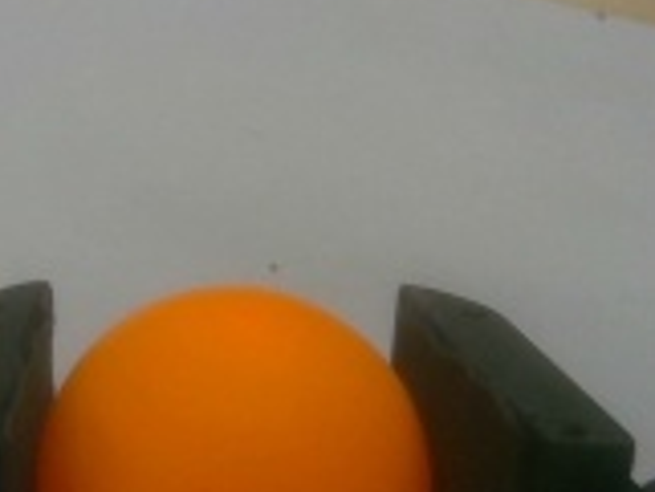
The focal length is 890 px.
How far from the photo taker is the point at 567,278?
195mm

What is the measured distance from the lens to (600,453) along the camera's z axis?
0.073m

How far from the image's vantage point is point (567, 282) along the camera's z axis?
0.639 feet

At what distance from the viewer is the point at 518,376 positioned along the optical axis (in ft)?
0.269

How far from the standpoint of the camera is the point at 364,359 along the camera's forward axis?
8.5 centimetres

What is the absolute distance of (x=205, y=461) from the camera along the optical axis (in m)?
0.072

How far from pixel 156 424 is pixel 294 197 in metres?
0.128

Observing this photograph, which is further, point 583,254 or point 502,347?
point 583,254

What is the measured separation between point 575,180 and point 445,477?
0.461 ft

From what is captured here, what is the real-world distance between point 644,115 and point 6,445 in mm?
197

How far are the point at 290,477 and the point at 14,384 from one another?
0.083 feet

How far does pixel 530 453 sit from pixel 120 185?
14.0 cm

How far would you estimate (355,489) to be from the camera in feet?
0.249

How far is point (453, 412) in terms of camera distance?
8.4cm

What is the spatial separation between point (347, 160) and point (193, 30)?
0.058m

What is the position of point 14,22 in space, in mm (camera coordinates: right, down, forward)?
(-82, -60, 225)

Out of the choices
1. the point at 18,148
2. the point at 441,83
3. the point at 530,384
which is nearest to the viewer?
the point at 530,384

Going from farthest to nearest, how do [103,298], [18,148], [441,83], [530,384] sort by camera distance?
[441,83] → [18,148] → [103,298] → [530,384]

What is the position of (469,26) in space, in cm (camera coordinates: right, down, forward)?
(3.5, -5.7, 24.6)

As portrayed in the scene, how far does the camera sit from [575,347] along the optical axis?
0.184 metres

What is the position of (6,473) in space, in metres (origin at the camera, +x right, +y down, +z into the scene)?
(-0.025, 0.018, 0.066)

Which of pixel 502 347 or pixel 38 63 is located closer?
pixel 502 347

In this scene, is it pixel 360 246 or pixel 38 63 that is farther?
pixel 38 63
